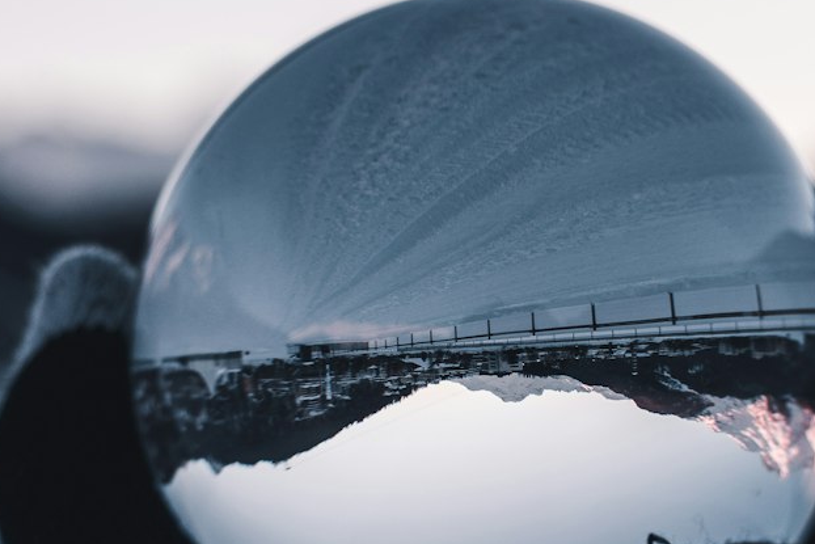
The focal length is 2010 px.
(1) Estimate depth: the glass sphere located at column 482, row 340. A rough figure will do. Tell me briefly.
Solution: Its depth is about 21 centimeters.
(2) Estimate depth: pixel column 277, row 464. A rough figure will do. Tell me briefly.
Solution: Its depth is about 22 centimeters.
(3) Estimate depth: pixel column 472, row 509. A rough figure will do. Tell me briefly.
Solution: Its depth is about 22 centimeters.
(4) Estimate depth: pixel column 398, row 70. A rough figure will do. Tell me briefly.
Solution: Its depth is about 23 centimeters.
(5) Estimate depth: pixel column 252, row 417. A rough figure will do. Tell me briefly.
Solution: Its depth is about 22 centimeters.
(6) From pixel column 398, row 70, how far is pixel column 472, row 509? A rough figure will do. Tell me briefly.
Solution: Somewhere around 5 centimeters.
